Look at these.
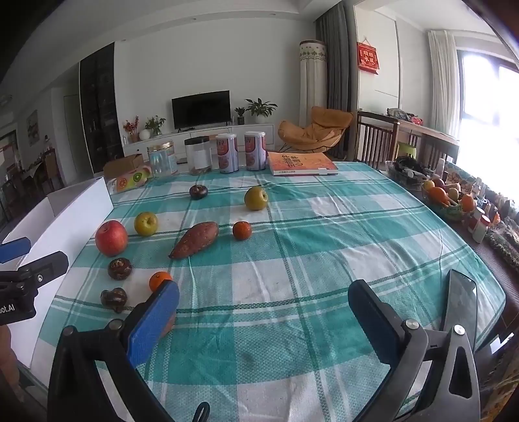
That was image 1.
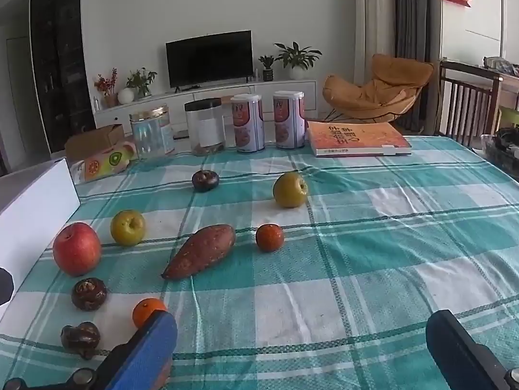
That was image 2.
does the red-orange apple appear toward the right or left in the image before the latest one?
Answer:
left
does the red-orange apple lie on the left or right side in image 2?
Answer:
left
